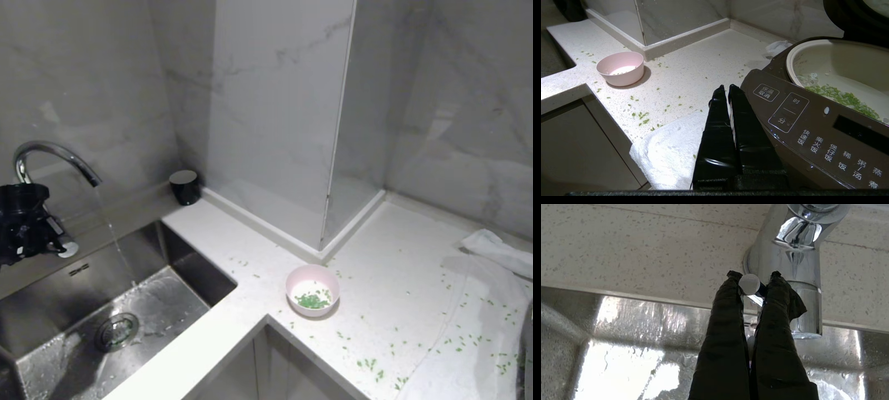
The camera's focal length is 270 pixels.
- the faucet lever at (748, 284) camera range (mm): 128
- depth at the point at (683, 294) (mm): 266
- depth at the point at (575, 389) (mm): 395
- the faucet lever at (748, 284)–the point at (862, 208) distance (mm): 215
